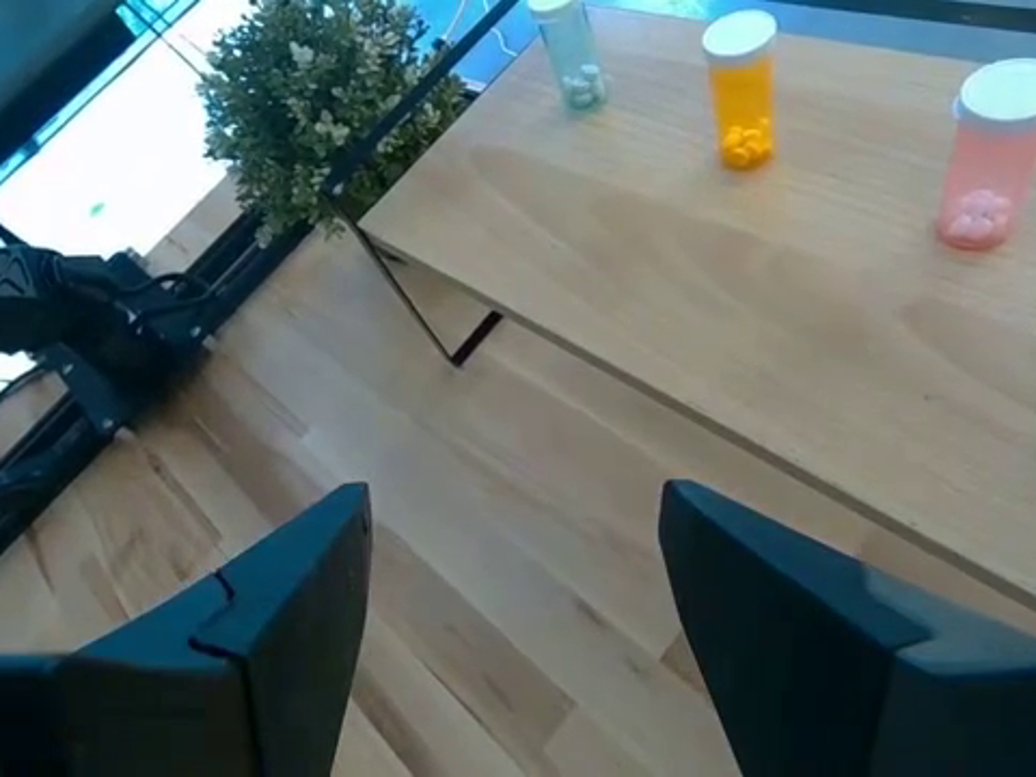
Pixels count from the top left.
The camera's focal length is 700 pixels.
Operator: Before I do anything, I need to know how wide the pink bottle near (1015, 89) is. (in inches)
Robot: Approximately 1.0 inches.
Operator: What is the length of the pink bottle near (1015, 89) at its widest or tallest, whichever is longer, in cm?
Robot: 6.5 centimetres.
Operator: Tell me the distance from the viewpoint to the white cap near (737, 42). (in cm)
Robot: Roughly 26.1 centimetres.
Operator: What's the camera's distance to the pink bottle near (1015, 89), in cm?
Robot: Its depth is about 20.6 centimetres.
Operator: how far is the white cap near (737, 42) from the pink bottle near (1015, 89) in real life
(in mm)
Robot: approx 92 millimetres
